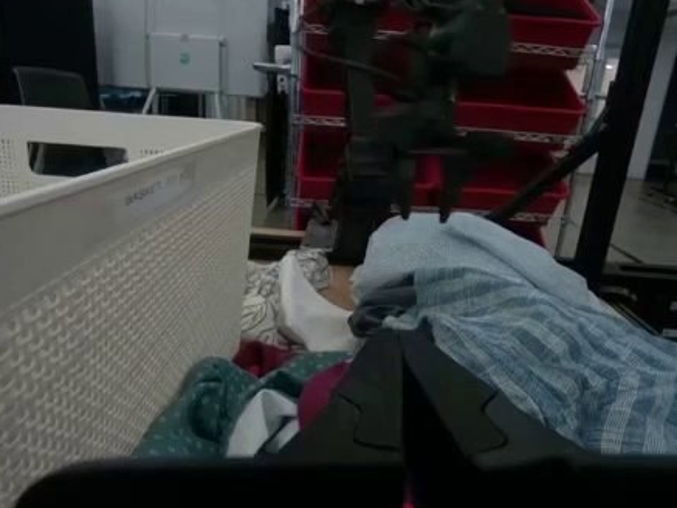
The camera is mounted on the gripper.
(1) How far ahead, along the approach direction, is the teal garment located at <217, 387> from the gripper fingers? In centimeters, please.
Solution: 12.8 centimeters
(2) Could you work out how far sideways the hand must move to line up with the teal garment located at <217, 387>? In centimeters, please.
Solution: 8.4 centimeters left
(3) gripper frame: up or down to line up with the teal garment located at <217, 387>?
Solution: down
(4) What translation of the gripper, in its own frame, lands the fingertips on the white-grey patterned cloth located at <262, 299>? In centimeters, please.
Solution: 10.1 centimeters left; 13.7 centimeters down; 33.8 centimeters forward
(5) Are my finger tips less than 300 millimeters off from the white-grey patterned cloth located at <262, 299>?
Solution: no
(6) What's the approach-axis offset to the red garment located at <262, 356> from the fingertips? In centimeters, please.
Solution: 24.8 centimeters
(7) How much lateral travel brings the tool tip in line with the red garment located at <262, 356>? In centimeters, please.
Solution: 8.5 centimeters left
